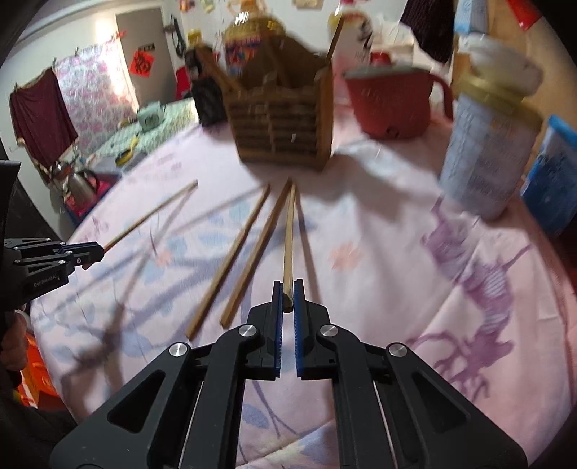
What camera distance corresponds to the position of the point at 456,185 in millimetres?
236

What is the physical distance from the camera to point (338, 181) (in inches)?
11.47

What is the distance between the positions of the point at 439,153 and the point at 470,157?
0.136 metres

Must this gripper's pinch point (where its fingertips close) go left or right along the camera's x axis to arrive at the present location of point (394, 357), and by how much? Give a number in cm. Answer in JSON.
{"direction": "right", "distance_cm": 3.5}

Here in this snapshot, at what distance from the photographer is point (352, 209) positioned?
0.254m

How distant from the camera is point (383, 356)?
0.068 metres

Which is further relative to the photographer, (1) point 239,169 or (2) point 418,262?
(1) point 239,169

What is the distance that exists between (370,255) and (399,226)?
5.8cm

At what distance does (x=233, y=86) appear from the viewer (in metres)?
0.253

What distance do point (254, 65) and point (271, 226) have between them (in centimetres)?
25.0

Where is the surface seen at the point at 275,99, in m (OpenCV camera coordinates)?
(-0.018, -0.167, 0.248)

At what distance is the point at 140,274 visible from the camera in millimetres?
217

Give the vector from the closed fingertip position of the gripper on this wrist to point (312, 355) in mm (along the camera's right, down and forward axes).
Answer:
(7, 9, -58)

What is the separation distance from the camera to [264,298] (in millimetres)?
191

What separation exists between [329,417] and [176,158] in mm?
483

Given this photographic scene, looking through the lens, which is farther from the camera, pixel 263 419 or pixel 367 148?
pixel 367 148

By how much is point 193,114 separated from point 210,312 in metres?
1.974

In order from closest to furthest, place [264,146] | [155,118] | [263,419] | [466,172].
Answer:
[263,419] < [466,172] < [264,146] < [155,118]

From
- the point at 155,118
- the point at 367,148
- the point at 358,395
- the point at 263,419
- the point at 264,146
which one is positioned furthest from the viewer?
the point at 155,118

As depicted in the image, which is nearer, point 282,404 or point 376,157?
point 282,404

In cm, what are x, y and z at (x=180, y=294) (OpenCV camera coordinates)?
(-11.1, 6.4, 19.9)

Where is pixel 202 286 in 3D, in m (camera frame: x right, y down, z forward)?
(-0.086, 0.055, 0.204)

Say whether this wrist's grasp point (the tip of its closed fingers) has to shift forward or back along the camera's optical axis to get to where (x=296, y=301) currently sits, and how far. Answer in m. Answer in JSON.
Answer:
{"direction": "back", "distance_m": 0.026}

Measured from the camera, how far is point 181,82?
216.2cm

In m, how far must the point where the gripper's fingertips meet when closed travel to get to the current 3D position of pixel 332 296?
0.071

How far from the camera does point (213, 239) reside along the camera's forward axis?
244 millimetres

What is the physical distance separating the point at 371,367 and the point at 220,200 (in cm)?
27.3
